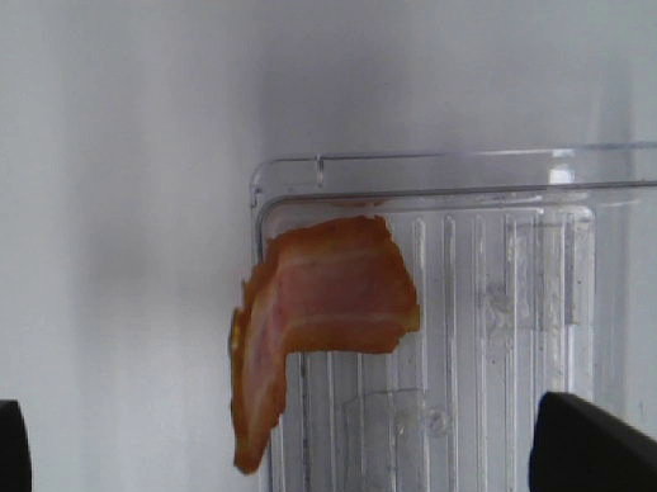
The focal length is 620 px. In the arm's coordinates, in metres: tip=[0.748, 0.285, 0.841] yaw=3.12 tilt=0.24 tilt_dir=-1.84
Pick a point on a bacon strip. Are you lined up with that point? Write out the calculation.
Bacon strip: pixel (322, 297)
Where the gripper would land: (271, 399)
Error right in the picture ≈ 0.024 m
Error up in the picture ≈ 0.012 m
Picture right, in the arm's axes = (cos(yaw), sin(yaw)) = (cos(3.12), sin(3.12)) = (-1.000, 0.022)
Picture up, in the arm's axes = (-sin(yaw), cos(yaw)) = (-0.022, -1.000)
Move = error right * picture right + error up * picture up = 0.024 * (-1.000, 0.022) + 0.012 * (-0.022, -1.000) = (-0.024, -0.011) m
New position = tip + move = (0.748, 0.285) + (-0.024, -0.011) = (0.724, 0.274) m
Distance to move = sqrt((-0.024)^2 + (-0.011)^2) = 0.026 m
Lined up (within 0.02 m)? 0.026 >= 0.02, so no
